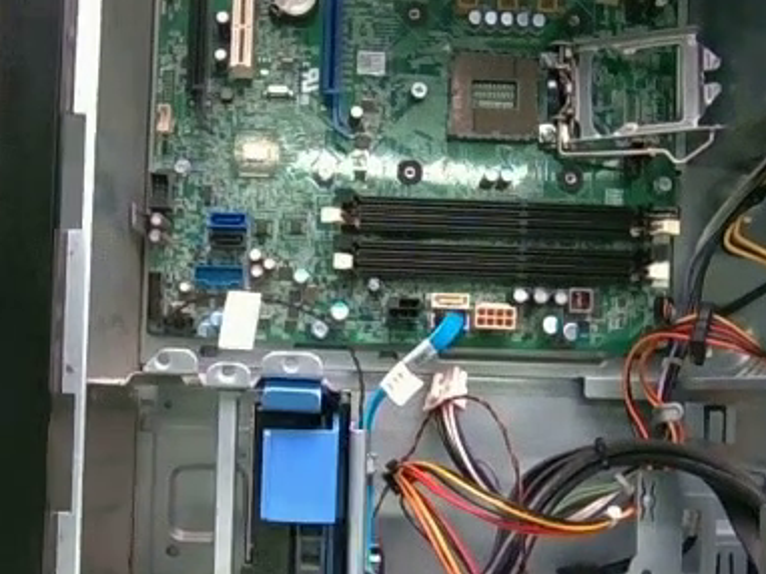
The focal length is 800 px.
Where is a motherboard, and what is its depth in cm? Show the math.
Location: (428, 81)
Edge pixels: (156, 104), (697, 116)
Apparent size = √((697 - 156)² + (116 - 104)²) = 541 px
Real size ≈ 24.3 cm
Distance from the camera = focal length · real size / apparent size = 800 · 24.3 / 541 = 35.9 cm
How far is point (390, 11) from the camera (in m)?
0.37
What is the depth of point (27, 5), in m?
0.21
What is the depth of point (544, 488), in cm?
32.8
